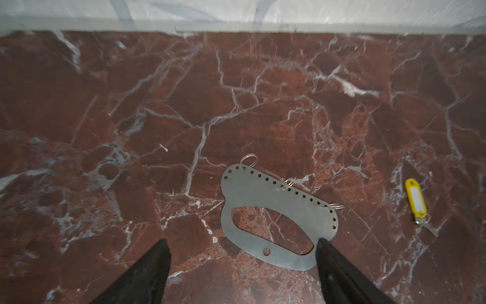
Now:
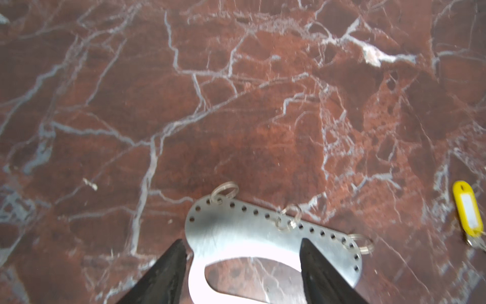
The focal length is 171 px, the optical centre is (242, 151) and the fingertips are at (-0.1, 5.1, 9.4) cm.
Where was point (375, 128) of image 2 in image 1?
[350, 136]
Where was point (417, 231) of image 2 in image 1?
[378, 209]
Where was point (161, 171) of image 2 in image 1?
[207, 145]
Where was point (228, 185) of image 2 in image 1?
[252, 155]
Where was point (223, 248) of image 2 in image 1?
[244, 199]
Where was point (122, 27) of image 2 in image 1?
[191, 56]
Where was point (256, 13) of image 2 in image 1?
[273, 56]
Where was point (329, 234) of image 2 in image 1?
[316, 201]
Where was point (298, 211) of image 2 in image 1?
[295, 183]
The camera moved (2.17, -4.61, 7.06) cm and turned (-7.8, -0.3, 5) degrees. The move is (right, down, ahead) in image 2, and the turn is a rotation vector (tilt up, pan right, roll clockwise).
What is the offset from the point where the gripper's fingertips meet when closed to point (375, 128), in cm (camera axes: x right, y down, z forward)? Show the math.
In image 1: (350, 136)
Lens distortion: small
With the camera's turn undone = (350, 136) rotated by (7.8, 0.3, -5) degrees = (351, 102)
Shift in y = 102 − 128 = -26 px
Pixels from centre = 102 − 151 = -49 px
Depth = (focal length × move down − pixels from centre × move ahead) / shift = (171 × (-4.61) − (-49) × 7.06) / (-26) = (-788.31 − (-345.94)) / (-26) = -442.37 / (-26) = 17.0 cm
Right of the camera ≈ 13.3 cm
Down from the camera ≈ -2.1 cm
From the fingertips = (right, down, depth) − fingertips = (13.3, -2.1, 17.0) − (-0.1, 5.1, 9.4) = (13.4, -7.2, 7.6) cm
If I closed now, would that point be between the fingertips? no
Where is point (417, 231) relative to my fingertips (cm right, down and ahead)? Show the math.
In image 1: (378, 209)
Lens distortion: small
With the camera's turn undone = (378, 209) rotated by (7.8, 0.3, -5) degrees = (379, 173)
Shift in y = 173 − 231 = -58 px
Pixels from centre = 173 − 151 = 22 px
Depth = (focal length × move down − pixels from centre × move ahead) / shift = (171 × (-4.61) − 22 × 7.06) / (-58) = (-788.31 − 155.32) / (-58) = -943.63 / (-58) = 16.3 cm
Right of the camera ≈ 16.7 cm
Down from the camera ≈ 7.2 cm
From the fingertips = (right, down, depth) − fingertips = (16.7, 7.2, 16.3) − (-0.1, 5.1, 9.4) = (16.8, 2.1, 6.9) cm
If I closed now, would that point be between the fingertips? no
